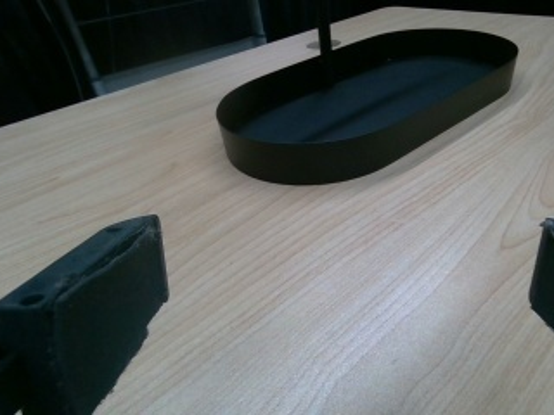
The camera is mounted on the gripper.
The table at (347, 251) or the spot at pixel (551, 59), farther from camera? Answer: the spot at pixel (551, 59)
